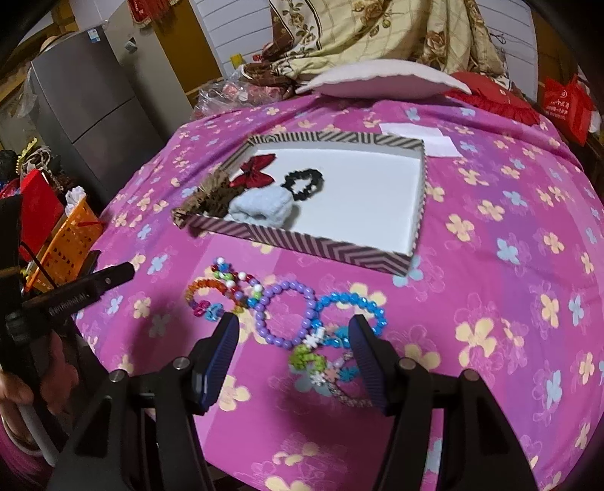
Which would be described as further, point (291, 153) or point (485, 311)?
point (291, 153)

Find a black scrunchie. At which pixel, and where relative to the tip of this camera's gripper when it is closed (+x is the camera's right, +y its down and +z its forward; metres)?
(304,183), offset (0.018, -0.148, 0.202)

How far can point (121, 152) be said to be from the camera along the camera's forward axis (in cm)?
100.9

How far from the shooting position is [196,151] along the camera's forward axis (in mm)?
594

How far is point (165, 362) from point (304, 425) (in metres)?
0.171

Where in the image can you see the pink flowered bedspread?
(509, 226)

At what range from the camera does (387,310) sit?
19.3 centimetres

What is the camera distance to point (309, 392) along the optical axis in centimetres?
17.0

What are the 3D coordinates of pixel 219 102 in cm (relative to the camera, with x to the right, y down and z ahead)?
(-30.2, -65.2, 77.3)

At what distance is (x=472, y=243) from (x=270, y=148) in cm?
39.3

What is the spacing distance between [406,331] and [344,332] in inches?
2.19

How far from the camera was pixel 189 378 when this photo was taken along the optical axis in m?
0.070

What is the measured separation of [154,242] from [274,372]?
1.032 feet

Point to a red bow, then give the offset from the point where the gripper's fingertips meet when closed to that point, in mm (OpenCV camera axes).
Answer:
[256, 172], offset (-59, -180, 235)

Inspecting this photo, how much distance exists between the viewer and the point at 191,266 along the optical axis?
299mm

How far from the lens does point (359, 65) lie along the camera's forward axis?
0.404 meters

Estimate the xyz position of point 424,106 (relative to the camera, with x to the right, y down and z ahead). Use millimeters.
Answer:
(304, -347, 376)

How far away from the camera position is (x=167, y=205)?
0.429 meters

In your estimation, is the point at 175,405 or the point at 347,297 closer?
the point at 175,405

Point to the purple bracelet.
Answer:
[283, 317]

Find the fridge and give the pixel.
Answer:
[87,101]

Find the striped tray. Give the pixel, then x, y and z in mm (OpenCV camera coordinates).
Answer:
(302, 246), at (11, -13, 244)

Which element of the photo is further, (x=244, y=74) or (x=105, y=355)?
(x=244, y=74)
